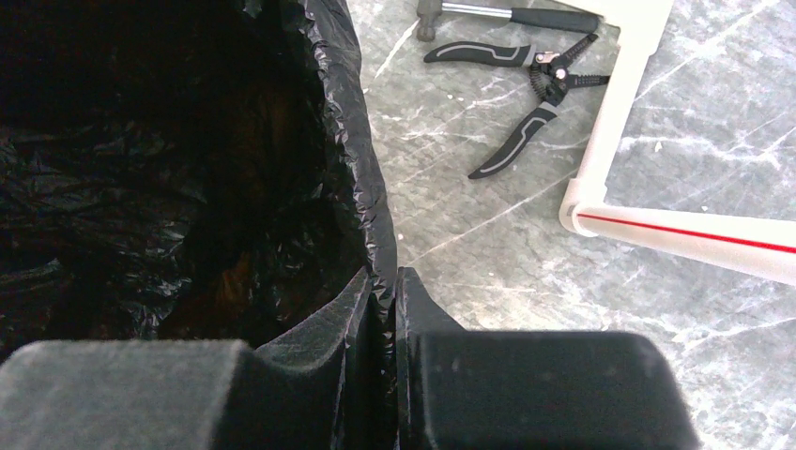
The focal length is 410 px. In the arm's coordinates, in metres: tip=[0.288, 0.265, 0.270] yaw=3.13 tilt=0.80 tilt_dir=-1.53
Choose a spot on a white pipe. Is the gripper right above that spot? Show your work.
White pipe: pixel (744, 244)
Spot straight below the gripper: (389, 274)
Error right in the image ≈ 0.149 m
Error up in the image ≈ 0.008 m
Image right, in the arm's axes = (cos(yaw), sin(yaw)) = (cos(3.13), sin(3.13)) = (-1.000, 0.012)
Image up, in the arm's axes = (-sin(yaw), cos(yaw)) = (-0.012, -1.000)
Move = error right * image right + error up * image up = 0.149 * (-1.000, 0.012) + 0.008 * (-0.012, -1.000) = (-0.149, -0.006) m
Target = tip + move = (0.288, 0.265) + (-0.149, -0.006) = (0.139, 0.259) m
Distance to move = sqrt((-0.149)^2 + (-0.006)^2) = 0.149 m
Lined up (within 0.02 m)? 0.149 >= 0.02, so no
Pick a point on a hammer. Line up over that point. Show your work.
Hammer: pixel (571, 21)
Spot straight below the gripper: (389, 274)
Error right in the image ≈ 0.144 m
Error up in the image ≈ 0.191 m
Image right, in the arm's axes = (cos(yaw), sin(yaw)) = (cos(3.13), sin(3.13)) = (-1.000, 0.012)
Image up, in the arm's axes = (-sin(yaw), cos(yaw)) = (-0.012, -1.000)
Move = error right * image right + error up * image up = 0.144 * (-1.000, 0.012) + 0.191 * (-0.012, -1.000) = (-0.146, -0.189) m
Target = tip + move = (0.288, 0.265) + (-0.146, -0.189) = (0.142, 0.076) m
Distance to move = sqrt((-0.146)^2 + (-0.189)^2) = 0.239 m
Already lined up (within 0.02 m)? 0.239 >= 0.02, so no
